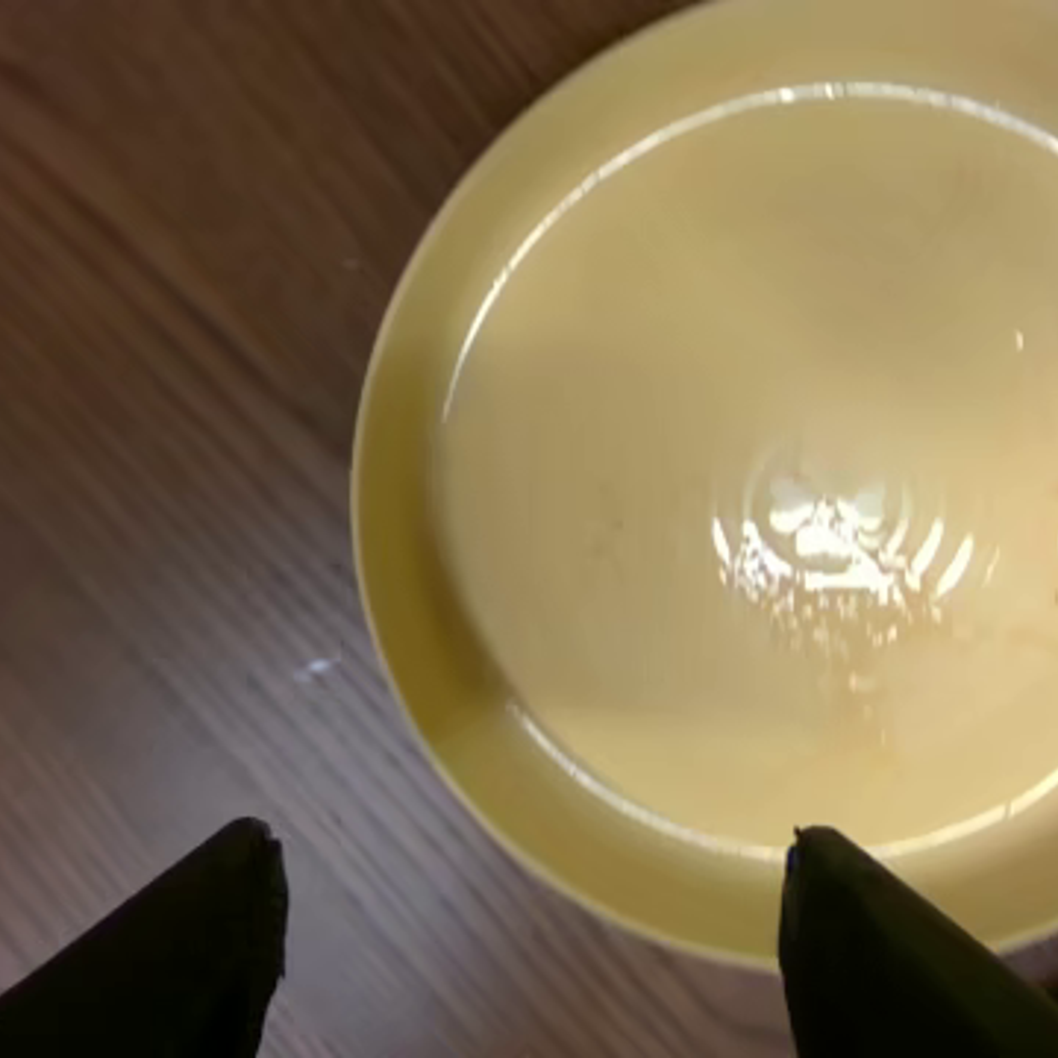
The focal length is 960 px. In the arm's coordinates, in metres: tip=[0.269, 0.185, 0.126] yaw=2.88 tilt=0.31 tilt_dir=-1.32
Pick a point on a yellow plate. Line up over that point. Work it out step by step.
Yellow plate: pixel (865, 459)
Where the gripper would land: (617, 579)
Offset right in the picture ≈ 0.053 m
Offset up in the picture ≈ 0.029 m
Picture right, in the arm's axes = (cos(yaw), sin(yaw)) = (cos(2.88), sin(2.88)) = (-0.966, 0.259)
Picture up, in the arm's axes = (-sin(yaw), cos(yaw)) = (-0.259, -0.966)
Move = offset right × picture right + offset up × picture up = 0.053 × (-0.966, 0.259) + 0.029 × (-0.259, -0.966) = (-0.059, -0.014) m
New position = tip + move = (0.269, 0.185) + (-0.059, -0.014) = (0.210, 0.171) m
Distance to move = √((-0.059)² + (-0.014)²) = 0.061 m
Already lined up (within 0.02 m)? 0.061 ≥ 0.02, so no
